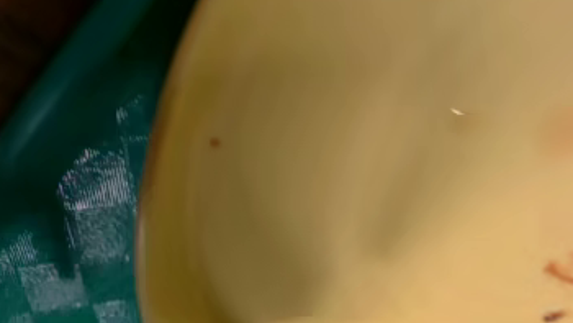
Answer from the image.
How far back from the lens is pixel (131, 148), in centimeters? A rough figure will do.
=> It's about 9 centimeters away.
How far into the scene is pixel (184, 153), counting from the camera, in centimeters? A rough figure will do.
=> Pixel (184, 153) sits about 9 centimeters away.
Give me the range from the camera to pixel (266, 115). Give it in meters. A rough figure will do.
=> I'd say 0.09 meters.
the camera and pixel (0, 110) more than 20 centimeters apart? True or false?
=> false
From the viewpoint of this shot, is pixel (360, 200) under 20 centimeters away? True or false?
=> true
